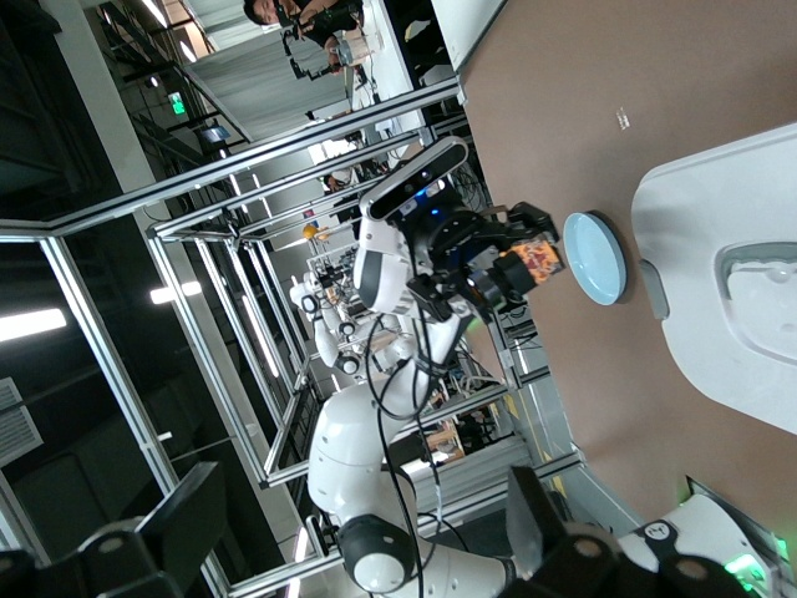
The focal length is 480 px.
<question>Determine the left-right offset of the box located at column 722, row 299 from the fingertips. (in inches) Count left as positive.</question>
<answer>-11.2</answer>
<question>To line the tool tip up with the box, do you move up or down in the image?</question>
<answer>up</answer>
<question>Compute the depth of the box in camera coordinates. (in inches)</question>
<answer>15.8</answer>
